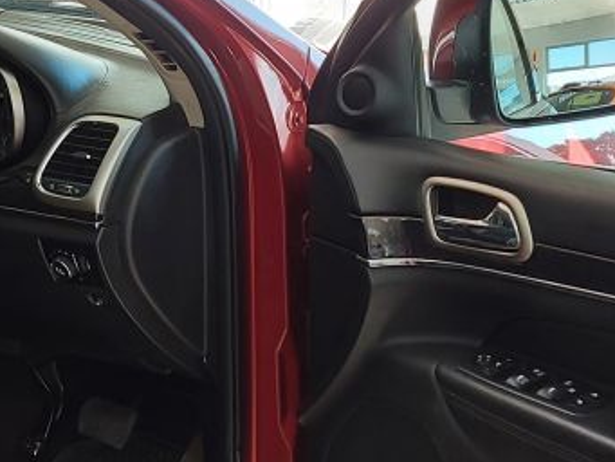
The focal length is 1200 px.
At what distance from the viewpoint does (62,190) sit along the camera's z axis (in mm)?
1730

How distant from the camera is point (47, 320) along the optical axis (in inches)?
76.4

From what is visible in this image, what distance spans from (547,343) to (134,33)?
2.02 ft

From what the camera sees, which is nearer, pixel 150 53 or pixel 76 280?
pixel 150 53

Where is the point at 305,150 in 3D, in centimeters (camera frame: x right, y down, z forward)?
(0, -10, 156)

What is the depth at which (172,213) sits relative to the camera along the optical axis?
1.66 metres

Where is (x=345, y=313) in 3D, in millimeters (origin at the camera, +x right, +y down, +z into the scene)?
(46, 101, 1474)

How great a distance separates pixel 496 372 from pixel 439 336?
0.33 feet

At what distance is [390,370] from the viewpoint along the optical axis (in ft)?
4.73

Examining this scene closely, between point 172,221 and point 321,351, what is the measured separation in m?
0.30

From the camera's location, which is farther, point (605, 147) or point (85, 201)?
point (85, 201)

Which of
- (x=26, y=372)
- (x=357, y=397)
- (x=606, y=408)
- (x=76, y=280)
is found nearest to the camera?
(x=606, y=408)

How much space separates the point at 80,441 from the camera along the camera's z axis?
222cm

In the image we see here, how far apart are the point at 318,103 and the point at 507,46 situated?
245mm

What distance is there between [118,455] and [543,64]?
3.78 ft

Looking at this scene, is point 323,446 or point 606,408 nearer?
point 606,408

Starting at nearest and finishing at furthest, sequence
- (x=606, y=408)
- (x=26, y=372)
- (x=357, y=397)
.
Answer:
(x=606, y=408), (x=357, y=397), (x=26, y=372)

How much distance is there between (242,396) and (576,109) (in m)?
0.54

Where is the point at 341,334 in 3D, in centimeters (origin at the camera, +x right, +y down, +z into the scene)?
(4, 13, 148)

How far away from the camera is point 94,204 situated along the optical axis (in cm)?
168

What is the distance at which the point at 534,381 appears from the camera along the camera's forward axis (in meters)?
1.32

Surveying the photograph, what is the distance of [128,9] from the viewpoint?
1408 mm

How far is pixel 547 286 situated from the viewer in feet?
4.29
